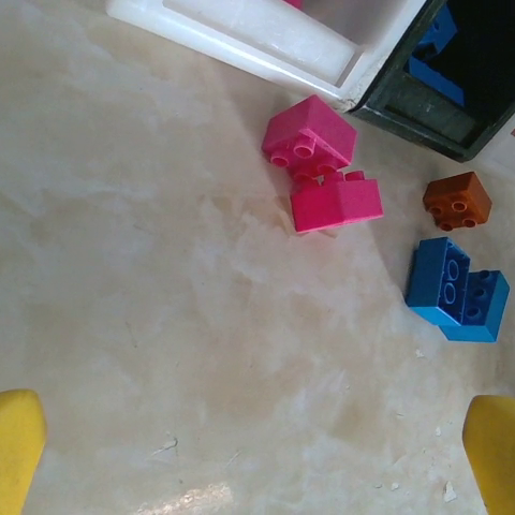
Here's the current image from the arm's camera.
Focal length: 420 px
Direction in the image for moving the orange-brown brick at <458, 203> to the bright blue brick at <437, 289>? Answer up or down. Answer: down
Judging by the picture, is the bright blue brick at <437, 289> right of the gripper or left of it? Answer: right
Which direction, right or left, takes the gripper closer to the orange-brown brick at <458, 203>? Answer: right
